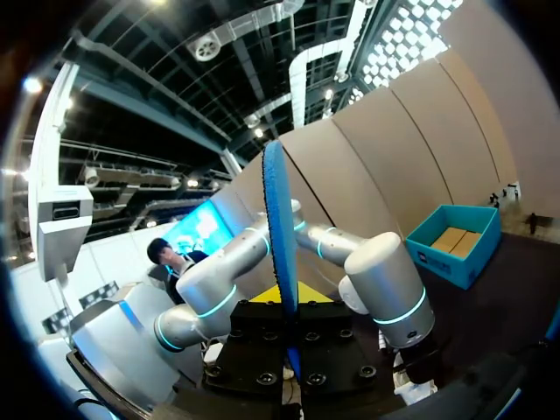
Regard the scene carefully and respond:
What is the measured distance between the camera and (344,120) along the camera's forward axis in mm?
1767

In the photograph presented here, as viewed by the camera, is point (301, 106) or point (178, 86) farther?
point (301, 106)

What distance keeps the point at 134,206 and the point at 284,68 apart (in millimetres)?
6215

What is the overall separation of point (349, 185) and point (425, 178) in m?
0.91

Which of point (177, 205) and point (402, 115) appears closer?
point (402, 115)

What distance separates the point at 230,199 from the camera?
6.856 feet

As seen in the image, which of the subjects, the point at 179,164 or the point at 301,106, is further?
the point at 301,106

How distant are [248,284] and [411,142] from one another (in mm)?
2571

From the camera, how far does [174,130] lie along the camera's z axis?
377.4 centimetres

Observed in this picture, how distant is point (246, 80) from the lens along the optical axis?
4052 millimetres

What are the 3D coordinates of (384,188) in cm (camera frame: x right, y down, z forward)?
(101.6, -29.4, 183.5)

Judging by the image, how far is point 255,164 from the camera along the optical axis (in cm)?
183.1

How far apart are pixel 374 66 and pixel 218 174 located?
6.71 m

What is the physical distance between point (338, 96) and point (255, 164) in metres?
5.66

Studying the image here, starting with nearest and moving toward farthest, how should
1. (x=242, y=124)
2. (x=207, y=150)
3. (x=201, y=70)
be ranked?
(x=201, y=70) < (x=207, y=150) < (x=242, y=124)

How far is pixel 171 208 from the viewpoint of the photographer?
18.307 ft

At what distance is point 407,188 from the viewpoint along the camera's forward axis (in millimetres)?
1722

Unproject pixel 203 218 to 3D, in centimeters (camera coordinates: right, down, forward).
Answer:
(-98.3, 3.4, 188.0)

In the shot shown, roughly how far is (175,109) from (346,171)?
4848 mm

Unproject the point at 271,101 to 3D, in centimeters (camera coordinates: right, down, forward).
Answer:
(-63.3, -351.2, 492.0)

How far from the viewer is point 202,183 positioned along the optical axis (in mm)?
6226

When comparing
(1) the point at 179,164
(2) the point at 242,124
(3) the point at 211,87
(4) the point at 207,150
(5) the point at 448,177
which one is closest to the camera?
(5) the point at 448,177

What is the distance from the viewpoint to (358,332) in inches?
22.48
